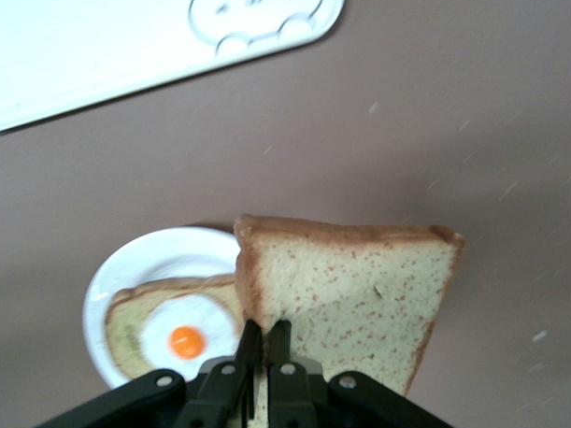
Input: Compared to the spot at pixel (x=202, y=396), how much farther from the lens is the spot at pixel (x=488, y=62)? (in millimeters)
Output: Close to 189 mm.
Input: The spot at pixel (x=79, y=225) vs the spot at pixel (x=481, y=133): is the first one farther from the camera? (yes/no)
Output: Yes.
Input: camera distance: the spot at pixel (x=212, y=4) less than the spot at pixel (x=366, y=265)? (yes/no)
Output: No.
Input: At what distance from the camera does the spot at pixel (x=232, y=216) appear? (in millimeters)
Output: Maybe 350 mm.
